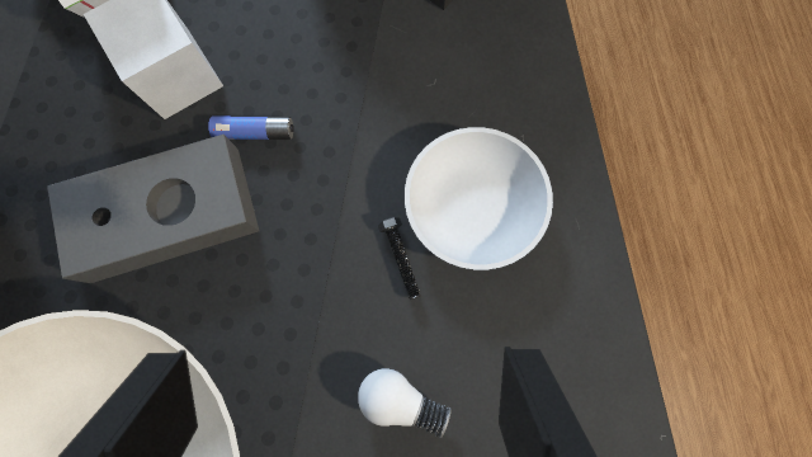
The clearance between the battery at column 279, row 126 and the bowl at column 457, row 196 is 8cm.
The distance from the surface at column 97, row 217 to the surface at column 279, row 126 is 12cm.
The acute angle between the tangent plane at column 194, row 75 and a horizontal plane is 90°.
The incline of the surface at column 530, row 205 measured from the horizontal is 46°.
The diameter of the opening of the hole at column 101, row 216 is 1cm.
